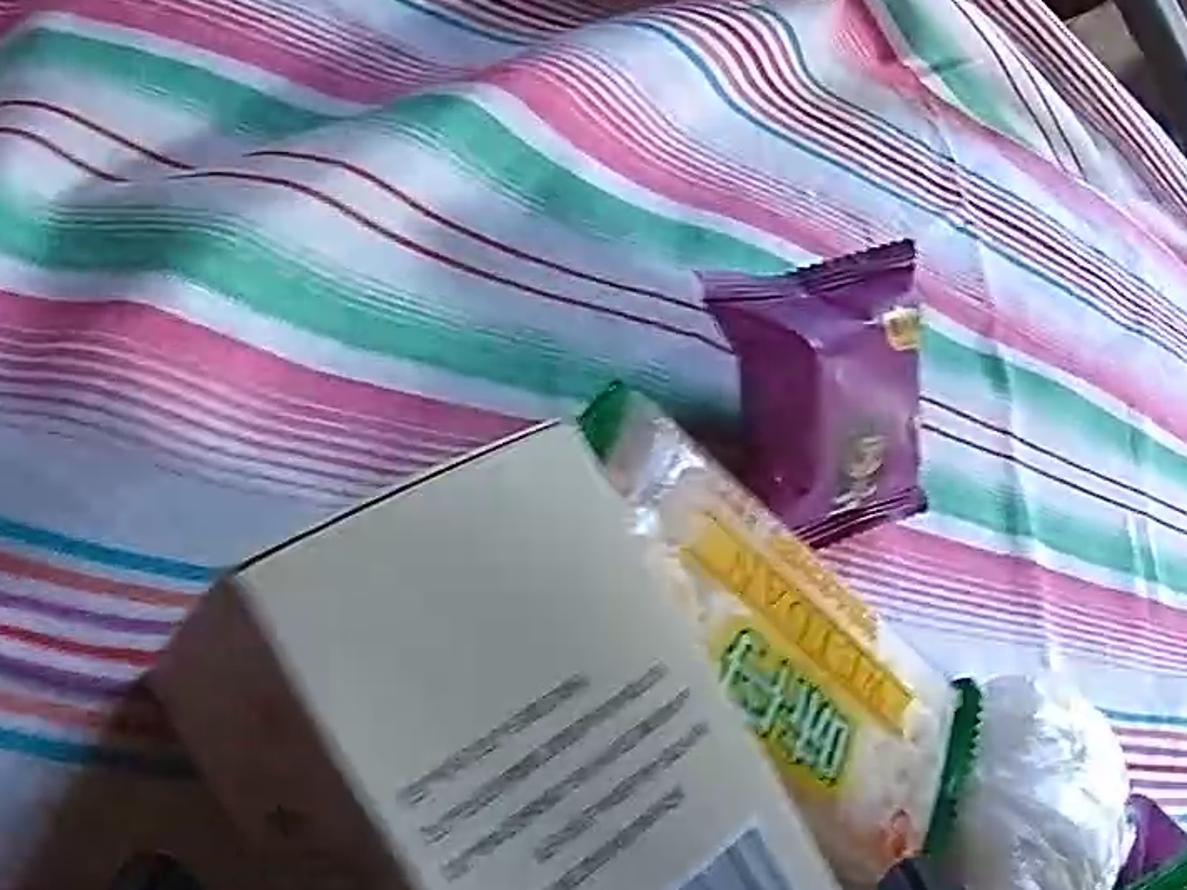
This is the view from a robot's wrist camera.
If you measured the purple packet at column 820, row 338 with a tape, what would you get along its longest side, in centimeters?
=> 5.6 centimeters
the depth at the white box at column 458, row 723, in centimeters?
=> 11.0 centimeters
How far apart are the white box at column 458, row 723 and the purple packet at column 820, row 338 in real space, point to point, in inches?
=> 4.6 inches
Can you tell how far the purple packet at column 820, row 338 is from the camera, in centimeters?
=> 18.7 centimeters
